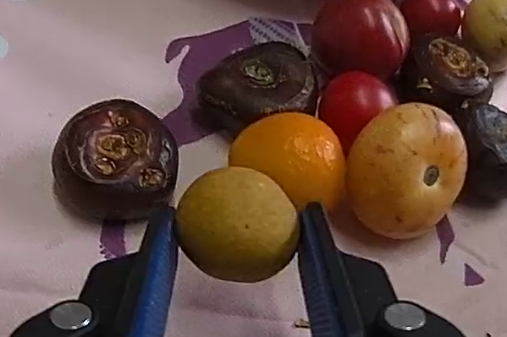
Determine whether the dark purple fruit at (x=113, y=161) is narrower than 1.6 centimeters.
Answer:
No.
